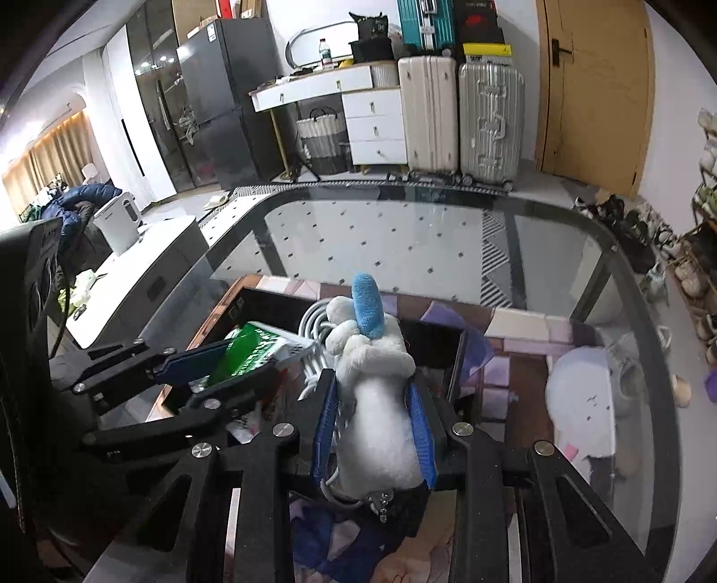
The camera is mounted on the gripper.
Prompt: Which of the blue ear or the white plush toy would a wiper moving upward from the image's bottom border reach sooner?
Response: the white plush toy

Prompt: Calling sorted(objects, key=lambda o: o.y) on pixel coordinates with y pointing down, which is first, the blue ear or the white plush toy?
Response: the blue ear

